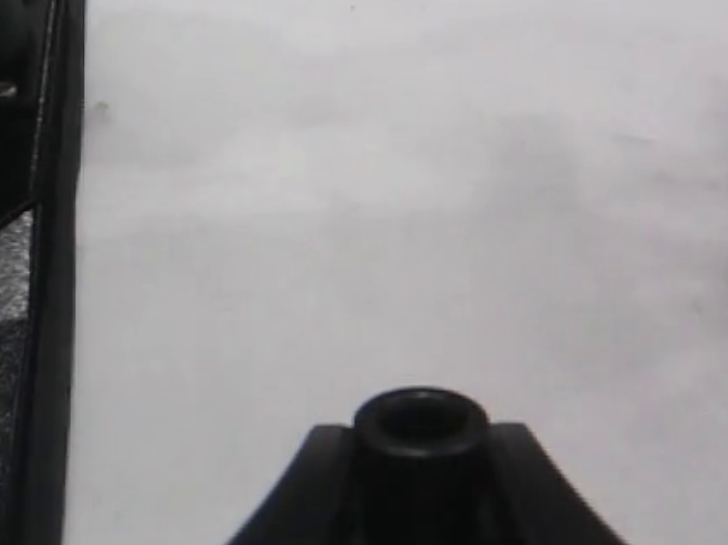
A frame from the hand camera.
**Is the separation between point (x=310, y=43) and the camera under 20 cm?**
no

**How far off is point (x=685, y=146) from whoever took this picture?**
around 32.5 cm

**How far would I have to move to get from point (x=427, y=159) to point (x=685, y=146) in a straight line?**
around 10.3 cm

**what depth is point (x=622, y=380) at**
around 25.6 cm

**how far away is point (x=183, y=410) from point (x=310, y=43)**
around 18.3 cm

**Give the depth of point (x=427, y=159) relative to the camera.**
around 31.8 cm

